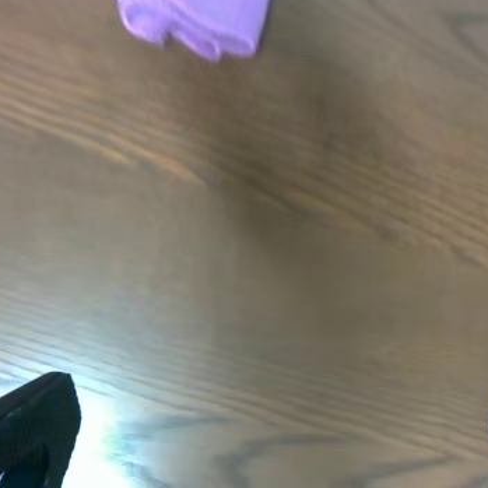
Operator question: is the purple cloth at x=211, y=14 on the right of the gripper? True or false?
false
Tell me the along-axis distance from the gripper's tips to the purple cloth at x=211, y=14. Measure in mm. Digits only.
326
